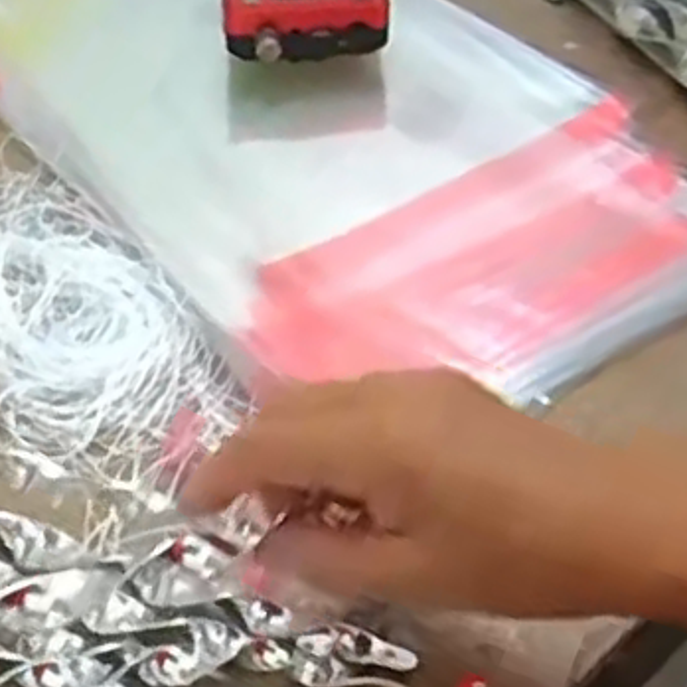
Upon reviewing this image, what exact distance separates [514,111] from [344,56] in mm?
100

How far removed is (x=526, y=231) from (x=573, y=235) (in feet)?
0.070

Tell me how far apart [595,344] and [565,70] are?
7.79 inches

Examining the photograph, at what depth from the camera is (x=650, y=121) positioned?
0.612m

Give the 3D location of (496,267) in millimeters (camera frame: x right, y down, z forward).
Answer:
(69, -35, 532)

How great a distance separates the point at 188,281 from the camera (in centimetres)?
51.6

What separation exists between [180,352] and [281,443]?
6.64 inches

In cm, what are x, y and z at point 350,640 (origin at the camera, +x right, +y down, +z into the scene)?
(0.2, 10.2, 40.8)

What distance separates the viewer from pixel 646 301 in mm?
525

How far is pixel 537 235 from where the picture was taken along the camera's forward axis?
0.543 metres

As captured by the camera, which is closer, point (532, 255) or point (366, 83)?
point (532, 255)

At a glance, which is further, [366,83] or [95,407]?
[366,83]

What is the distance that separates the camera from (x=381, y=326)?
0.504 meters

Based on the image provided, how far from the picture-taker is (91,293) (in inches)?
20.76

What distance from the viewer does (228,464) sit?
353mm

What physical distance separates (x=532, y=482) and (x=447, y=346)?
6.69 inches

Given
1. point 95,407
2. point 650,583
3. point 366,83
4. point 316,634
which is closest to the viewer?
point 650,583

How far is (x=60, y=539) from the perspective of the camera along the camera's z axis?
429 mm

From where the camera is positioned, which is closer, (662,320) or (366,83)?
(662,320)

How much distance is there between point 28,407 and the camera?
1.595ft

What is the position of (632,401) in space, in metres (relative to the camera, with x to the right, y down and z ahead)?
(0.119, 0.024, 0.491)

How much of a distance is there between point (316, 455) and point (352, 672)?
3.87 inches

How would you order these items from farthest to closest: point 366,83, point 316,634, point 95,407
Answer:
1. point 366,83
2. point 95,407
3. point 316,634
